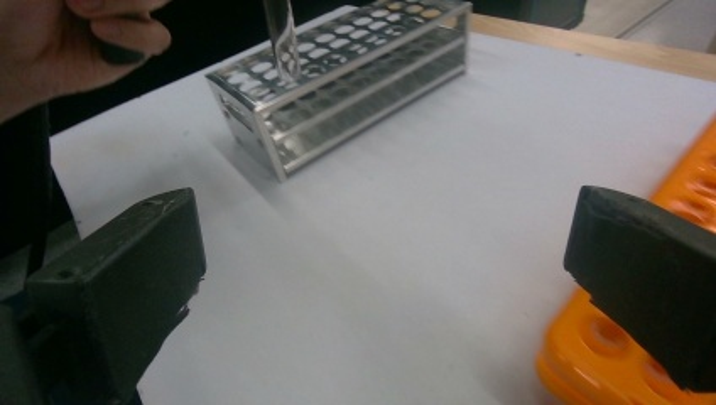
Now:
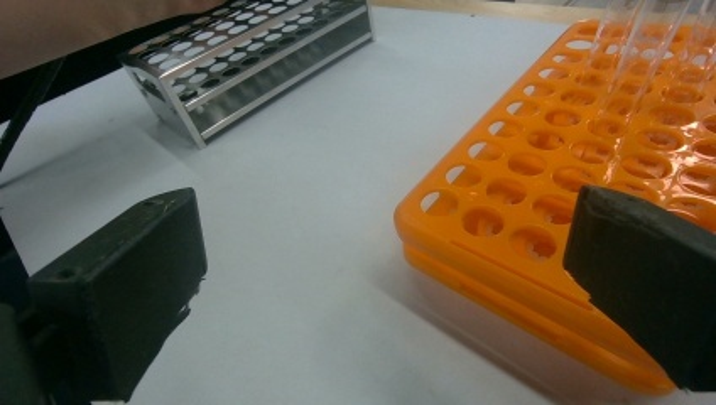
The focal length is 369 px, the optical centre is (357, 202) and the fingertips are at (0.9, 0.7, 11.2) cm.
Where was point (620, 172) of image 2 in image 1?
out of view
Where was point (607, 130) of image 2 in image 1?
out of view
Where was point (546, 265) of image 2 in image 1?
out of view
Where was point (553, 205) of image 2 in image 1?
out of view
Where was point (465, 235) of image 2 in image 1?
[646, 391]
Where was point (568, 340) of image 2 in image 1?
out of view
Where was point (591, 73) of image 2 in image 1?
out of view
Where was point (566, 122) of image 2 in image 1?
out of view
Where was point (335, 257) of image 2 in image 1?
[443, 348]
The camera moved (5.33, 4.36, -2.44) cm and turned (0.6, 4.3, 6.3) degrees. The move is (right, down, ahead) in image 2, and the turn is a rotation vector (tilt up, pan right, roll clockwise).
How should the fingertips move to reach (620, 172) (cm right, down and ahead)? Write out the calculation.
Match in image 1: out of view, so can't triangulate
Depth by eye ≈ 16.7 cm
Right of the camera ≈ 12.1 cm
Down from the camera ≈ -1.3 cm
Offset = (right, down, depth) - fingertips = (12.1, -1.3, 16.7) - (0.9, 0.7, 11.2) = (11.2, -2.0, 5.5) cm
Between the fingers? no
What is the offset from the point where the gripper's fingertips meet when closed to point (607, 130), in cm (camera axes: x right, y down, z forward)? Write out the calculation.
Match in image 1: out of view, so can't triangulate
Depth by eye ≈ 19.1 cm
Right of the camera ≈ 13.1 cm
Down from the camera ≈ -3.7 cm
Offset = (right, down, depth) - fingertips = (13.1, -3.7, 19.1) - (0.9, 0.7, 11.2) = (12.2, -4.4, 7.9) cm
Between the fingers? no
